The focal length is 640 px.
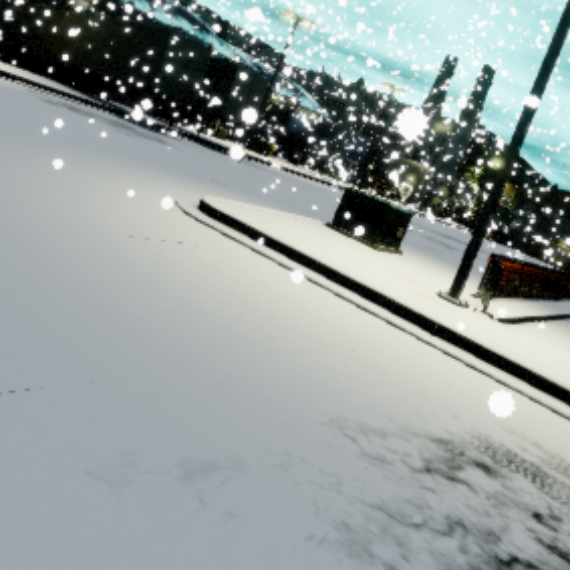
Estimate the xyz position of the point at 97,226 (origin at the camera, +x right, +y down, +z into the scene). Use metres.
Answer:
(-2.22, -0.76, 7.88)

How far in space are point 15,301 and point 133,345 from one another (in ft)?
2.91

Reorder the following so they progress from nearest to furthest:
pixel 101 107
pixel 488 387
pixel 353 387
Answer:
pixel 353 387 < pixel 488 387 < pixel 101 107

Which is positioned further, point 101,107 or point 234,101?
point 234,101

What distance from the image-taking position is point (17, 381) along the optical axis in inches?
150

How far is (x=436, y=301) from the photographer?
10800 millimetres

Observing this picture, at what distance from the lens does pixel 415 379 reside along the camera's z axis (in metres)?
6.91

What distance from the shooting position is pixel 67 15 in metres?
30.6

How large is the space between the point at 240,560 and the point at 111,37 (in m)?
29.7

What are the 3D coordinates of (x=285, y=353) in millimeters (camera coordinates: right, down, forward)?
(20, 563, 6050)

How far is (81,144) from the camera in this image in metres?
14.6

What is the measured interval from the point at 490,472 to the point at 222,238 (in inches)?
239

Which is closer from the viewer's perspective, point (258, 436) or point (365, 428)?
point (258, 436)

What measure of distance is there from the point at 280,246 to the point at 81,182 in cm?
329

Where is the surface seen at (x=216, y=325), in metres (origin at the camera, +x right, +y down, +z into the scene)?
(-0.60, 0.31, 6.08)

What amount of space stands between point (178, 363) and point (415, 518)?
193cm

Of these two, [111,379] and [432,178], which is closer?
[111,379]

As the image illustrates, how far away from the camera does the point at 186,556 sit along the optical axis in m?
3.00

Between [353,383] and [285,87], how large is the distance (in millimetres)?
60493

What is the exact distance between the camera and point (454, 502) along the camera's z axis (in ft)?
14.7

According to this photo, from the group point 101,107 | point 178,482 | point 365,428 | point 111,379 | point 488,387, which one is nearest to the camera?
point 178,482

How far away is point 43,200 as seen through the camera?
319 inches

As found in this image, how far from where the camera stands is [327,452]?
14.6 feet
